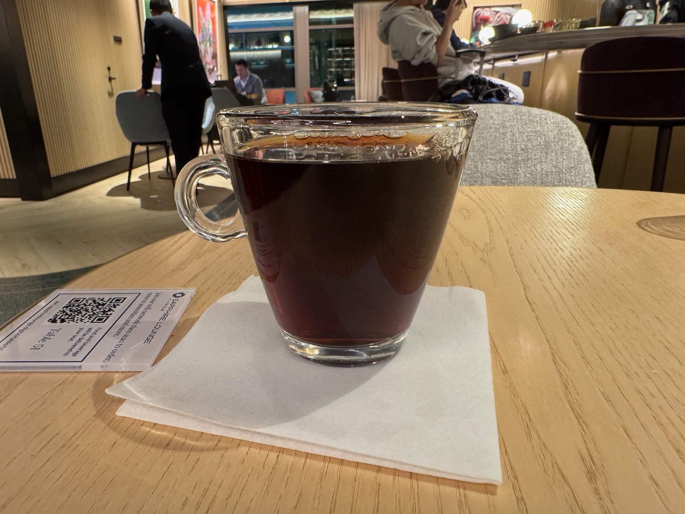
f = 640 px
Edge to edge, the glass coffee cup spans 3 in.
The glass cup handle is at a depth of 10 in.
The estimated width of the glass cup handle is 1 in.
